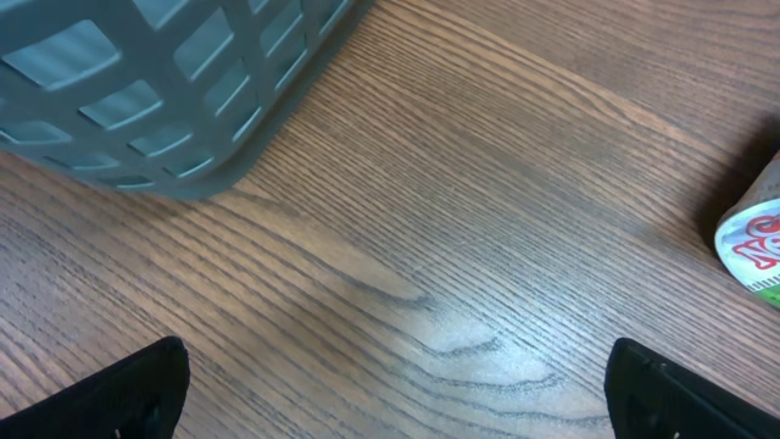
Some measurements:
The basket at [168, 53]: offset from the fingertips, in the hand frame?
1. 62 mm right, 66 mm down, 50 mm forward
2. 62 mm left, 66 mm down, 50 mm forward
3. 62 mm right, 66 mm up, 50 mm forward
4. 62 mm left, 66 mm up, 50 mm forward
Answer:
4
